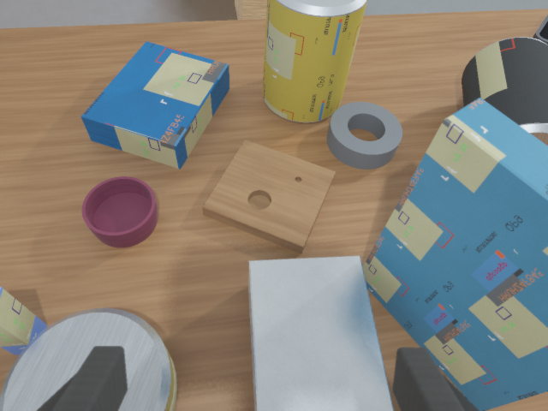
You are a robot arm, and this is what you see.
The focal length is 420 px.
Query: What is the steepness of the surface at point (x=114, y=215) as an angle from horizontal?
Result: About 0 deg
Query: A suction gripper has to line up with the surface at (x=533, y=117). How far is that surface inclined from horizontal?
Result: About 17 deg
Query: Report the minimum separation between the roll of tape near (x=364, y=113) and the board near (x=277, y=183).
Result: About 2.0 cm
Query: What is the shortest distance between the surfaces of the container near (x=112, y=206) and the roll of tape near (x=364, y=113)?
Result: About 15.1 cm
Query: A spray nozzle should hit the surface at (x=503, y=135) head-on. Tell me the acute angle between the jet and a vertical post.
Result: About 0 deg
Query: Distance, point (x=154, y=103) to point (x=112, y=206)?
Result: About 9.1 cm
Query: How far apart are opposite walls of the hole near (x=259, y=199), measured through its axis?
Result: About 1.8 cm
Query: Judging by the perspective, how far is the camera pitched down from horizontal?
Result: About 56 deg
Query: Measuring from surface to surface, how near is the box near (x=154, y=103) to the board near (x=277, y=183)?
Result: About 3.7 cm
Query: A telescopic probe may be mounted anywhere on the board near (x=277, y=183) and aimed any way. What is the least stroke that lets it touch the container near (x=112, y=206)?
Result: About 3.2 cm
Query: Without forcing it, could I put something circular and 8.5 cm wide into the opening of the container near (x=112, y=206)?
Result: No
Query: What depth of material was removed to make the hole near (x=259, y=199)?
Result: About 0.7 cm
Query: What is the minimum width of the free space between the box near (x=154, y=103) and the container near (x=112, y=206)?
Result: About 3.3 cm
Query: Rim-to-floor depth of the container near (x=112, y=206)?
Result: About 1.6 cm
